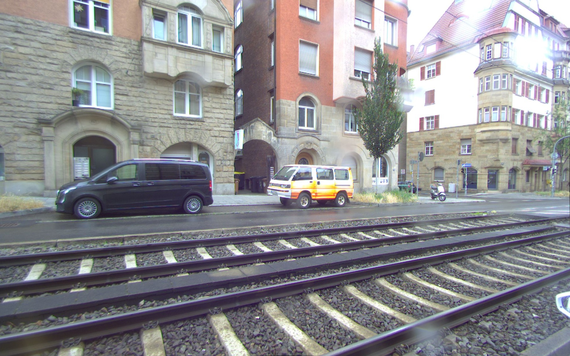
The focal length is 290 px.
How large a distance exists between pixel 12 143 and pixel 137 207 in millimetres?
6567

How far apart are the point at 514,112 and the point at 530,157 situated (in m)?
6.25

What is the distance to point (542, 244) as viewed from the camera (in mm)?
7409

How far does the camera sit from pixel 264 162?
64.2 ft

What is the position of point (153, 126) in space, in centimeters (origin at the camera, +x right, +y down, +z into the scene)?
(-649, -252, 1420)

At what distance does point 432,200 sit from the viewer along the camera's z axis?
18.1 m

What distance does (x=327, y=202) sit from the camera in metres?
15.3

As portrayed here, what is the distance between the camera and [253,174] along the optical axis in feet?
64.4

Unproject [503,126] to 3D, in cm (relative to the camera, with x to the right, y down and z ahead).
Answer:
(2328, -557, 3152)

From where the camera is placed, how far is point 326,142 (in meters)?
19.7

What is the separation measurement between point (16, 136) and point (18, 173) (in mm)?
1437

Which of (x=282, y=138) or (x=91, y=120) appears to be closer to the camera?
(x=91, y=120)

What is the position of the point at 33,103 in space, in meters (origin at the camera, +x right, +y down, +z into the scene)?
(-10.31, -3.02, 11.89)

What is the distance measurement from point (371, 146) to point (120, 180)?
12802 mm

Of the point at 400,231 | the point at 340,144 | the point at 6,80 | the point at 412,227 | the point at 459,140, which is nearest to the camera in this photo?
the point at 400,231

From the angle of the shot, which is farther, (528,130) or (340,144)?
(528,130)

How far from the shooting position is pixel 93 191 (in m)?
9.04

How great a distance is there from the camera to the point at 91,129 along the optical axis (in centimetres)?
1298

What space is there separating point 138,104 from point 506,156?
122ft

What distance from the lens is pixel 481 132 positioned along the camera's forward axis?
32.4 metres

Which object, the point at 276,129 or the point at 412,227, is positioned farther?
the point at 276,129

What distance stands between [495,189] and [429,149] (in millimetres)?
9815

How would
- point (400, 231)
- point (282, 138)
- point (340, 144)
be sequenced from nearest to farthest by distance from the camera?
point (400, 231), point (282, 138), point (340, 144)
